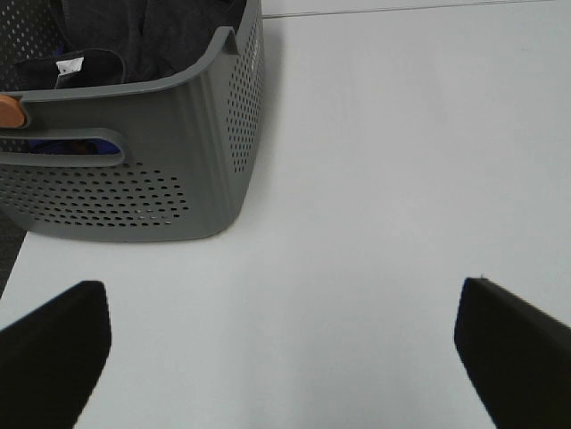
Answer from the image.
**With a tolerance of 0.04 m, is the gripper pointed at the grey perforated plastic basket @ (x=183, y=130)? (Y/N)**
N.

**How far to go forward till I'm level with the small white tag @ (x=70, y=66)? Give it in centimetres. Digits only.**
32

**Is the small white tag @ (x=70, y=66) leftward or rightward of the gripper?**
left

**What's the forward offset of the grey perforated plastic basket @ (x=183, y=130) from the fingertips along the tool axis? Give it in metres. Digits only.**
0.21

